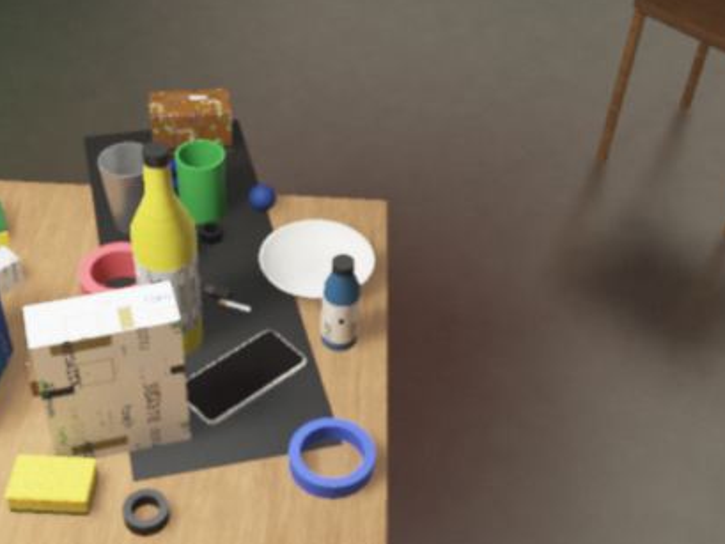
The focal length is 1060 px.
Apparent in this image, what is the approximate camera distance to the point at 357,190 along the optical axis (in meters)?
2.626

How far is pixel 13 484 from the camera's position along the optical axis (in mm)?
1155

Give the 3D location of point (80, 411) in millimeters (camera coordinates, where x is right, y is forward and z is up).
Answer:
(-313, 1162, -155)

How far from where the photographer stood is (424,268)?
243.0cm

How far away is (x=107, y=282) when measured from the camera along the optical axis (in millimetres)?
1442

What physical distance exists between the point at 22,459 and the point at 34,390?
12.0cm

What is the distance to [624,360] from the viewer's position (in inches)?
88.71

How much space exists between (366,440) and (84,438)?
0.325m

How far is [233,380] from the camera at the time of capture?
131.5cm

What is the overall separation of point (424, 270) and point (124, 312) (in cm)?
136.6

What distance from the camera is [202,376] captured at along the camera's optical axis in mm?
1316

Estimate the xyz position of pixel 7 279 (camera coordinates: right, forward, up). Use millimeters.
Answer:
(-475, 1404, -9)

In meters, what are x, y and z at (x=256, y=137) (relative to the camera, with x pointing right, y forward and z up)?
(-0.277, 2.766, 0.351)

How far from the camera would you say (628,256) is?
98.45 inches

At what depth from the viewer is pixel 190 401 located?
128.6 cm

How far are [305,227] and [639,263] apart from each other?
121.7 cm
